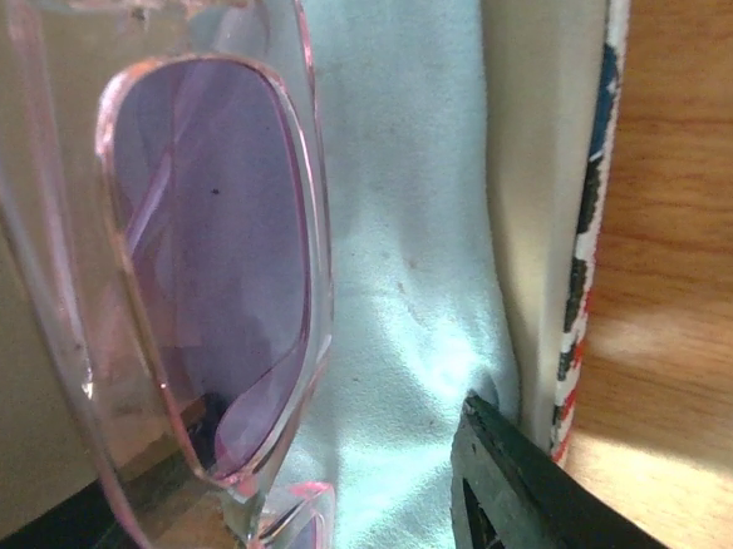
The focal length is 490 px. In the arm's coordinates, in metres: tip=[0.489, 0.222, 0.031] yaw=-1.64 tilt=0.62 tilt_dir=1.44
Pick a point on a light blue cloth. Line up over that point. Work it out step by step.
Light blue cloth: pixel (419, 339)
Spot straight below the gripper: (372, 382)
Gap right in the image ~ 0.009 m
Gap up in the image ~ 0.014 m
Image right, in the arm's axes = (cos(yaw), sin(yaw)) = (cos(-1.64), sin(-1.64)) = (-0.069, -0.998)
Image up, in the arm's axes = (-sin(yaw), cos(yaw)) = (0.998, -0.069)
Move = gap right * image right + gap up * image up = 0.009 * (-0.069, -0.998) + 0.014 * (0.998, -0.069) = (0.013, -0.010) m
Target = tip + move = (0.489, 0.222) + (0.013, -0.010) = (0.502, 0.212) m
Distance to move = sqrt(0.013**2 + (-0.010)**2) = 0.016 m
Lined up before the move (within 0.02 m)? 0.016 < 0.02, so yes
